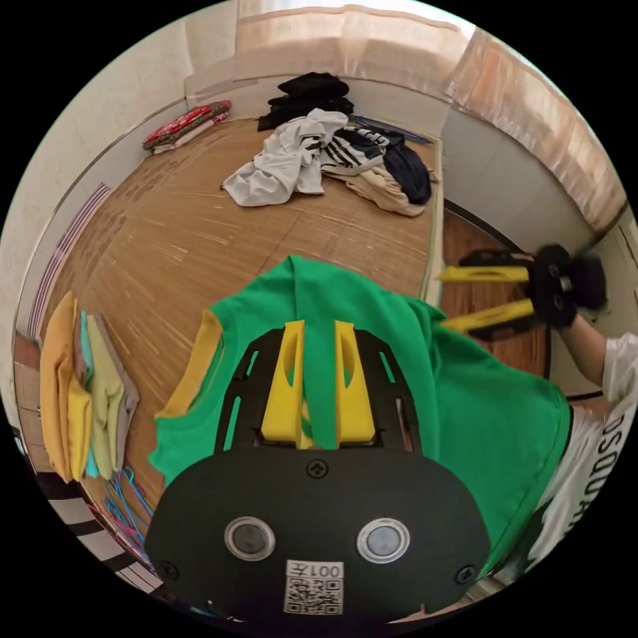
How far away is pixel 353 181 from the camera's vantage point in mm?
379

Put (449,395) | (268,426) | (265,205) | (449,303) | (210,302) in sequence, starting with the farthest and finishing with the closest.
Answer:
1. (449,303)
2. (265,205)
3. (210,302)
4. (449,395)
5. (268,426)

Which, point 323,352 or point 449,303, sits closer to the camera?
point 323,352

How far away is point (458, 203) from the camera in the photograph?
1.084m

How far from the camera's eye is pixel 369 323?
246 mm

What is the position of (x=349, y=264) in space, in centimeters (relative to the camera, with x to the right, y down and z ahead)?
(4.7, -10.4, 31.4)

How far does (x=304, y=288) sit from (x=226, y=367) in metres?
0.162

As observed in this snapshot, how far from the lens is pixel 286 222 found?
13.88 inches

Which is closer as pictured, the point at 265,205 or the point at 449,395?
the point at 449,395

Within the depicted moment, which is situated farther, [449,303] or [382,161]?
[449,303]

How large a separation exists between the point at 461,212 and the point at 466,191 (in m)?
0.188

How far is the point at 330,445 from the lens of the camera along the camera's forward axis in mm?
202

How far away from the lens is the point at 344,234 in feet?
1.114

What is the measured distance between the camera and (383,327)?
0.238m

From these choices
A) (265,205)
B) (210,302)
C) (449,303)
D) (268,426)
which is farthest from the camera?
(449,303)

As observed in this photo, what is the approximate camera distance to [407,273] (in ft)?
1.014

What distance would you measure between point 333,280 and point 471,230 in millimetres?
1630

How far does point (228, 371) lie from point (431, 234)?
47.7cm

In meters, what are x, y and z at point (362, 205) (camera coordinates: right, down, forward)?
(0.091, -0.273, 0.375)

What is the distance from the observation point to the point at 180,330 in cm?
27.8

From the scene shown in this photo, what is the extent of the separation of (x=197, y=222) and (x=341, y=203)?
0.360 meters

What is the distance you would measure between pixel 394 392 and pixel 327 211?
39.7cm

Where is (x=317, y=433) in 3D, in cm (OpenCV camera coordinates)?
(-0.7, 13.7, 21.1)
